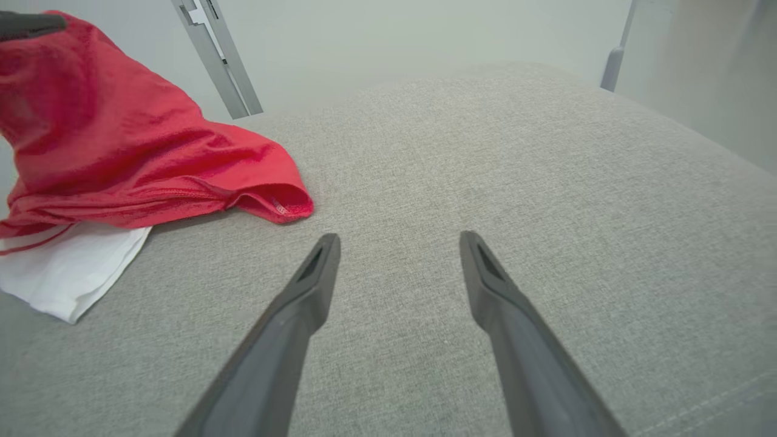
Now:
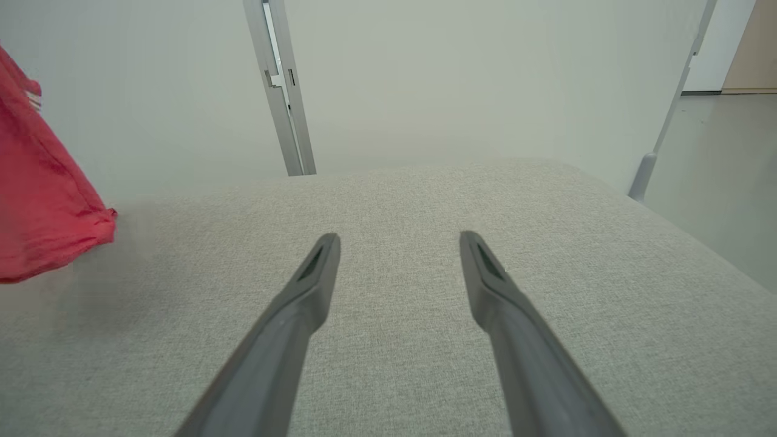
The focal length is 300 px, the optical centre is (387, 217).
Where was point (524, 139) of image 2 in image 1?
[484, 45]
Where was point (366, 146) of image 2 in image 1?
[315, 79]
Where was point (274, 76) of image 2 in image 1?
[193, 12]
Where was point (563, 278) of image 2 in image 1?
[524, 166]
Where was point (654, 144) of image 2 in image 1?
[620, 38]
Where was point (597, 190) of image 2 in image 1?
[559, 77]
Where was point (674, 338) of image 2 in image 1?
[643, 205]
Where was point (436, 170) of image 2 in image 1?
[387, 85]
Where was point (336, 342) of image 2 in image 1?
[283, 270]
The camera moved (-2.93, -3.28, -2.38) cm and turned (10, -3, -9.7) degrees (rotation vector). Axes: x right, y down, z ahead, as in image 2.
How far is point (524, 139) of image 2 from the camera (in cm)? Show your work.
In image 1: (484, 45)
Lens distortion: small
Without the rotation = (484, 45) rotated by (-10, 3, 9.7) degrees = (516, 124)
Disparity in y = 124 − 139 = -15 px
Pixels from centre = 124 − 217 = -93 px
Depth = (focal length × move down − pixels from centre × move ahead) ÷ disparity = (300 × (-3.28) − (-93) × (-2.38)) ÷ (-15) = (-984 − 221.34) ÷ (-15) = -1205.34 ÷ (-15) = 80.4 cm
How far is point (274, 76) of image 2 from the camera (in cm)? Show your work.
In image 1: (193, 12)
Lens distortion: too large to triangulate
Depth ≈ 68.0 cm
